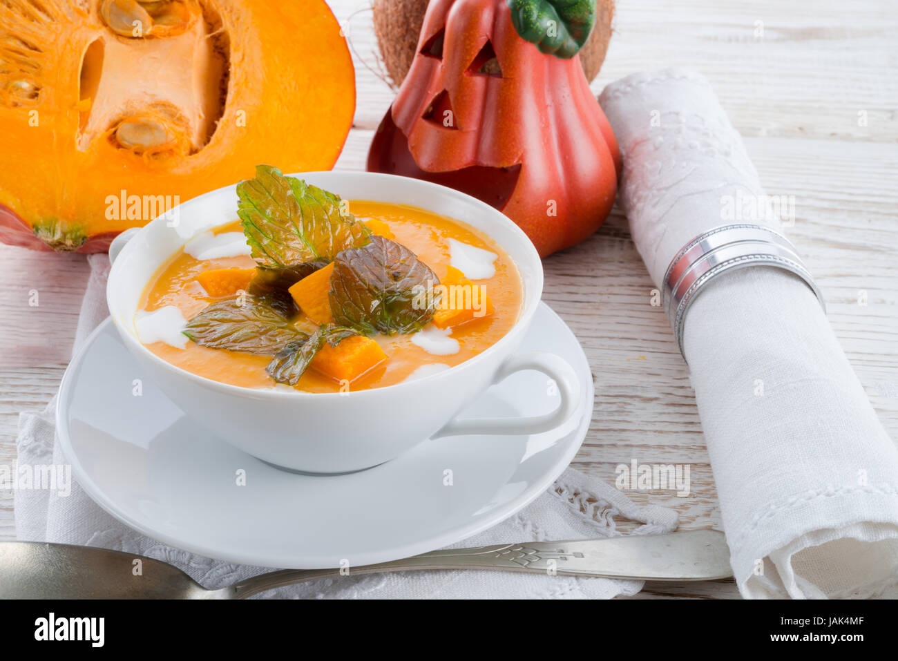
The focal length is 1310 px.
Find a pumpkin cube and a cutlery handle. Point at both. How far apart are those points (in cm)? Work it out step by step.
Pumpkin cube: at (349, 358), depth ≈ 37.6 cm
Cutlery handle: at (550, 562), depth ≈ 38.3 cm
Offset in the image plane ≈ 8.3 cm
Depth offset = 38.3 − 37.6 = 0.7 cm
Total distance = √(offset in the image plane² + depth offset²) = √(8.3² + 0.7²) = 8.3 cm
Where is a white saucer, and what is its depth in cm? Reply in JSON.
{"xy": [293, 505], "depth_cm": 38.1}
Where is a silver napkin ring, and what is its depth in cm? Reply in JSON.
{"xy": [726, 260], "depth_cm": 46.1}
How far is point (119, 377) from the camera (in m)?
0.422
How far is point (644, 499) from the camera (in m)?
0.419
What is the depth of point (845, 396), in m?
0.403
